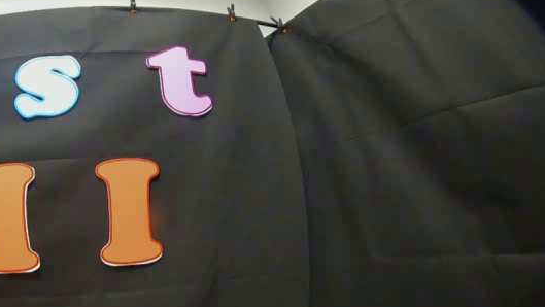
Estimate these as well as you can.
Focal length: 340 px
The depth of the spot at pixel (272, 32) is 142 cm.
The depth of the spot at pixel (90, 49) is 91 cm.
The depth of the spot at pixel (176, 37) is 110 cm.
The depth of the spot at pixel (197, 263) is 83 cm.
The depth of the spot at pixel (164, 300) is 75 cm.
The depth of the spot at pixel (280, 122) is 114 cm.
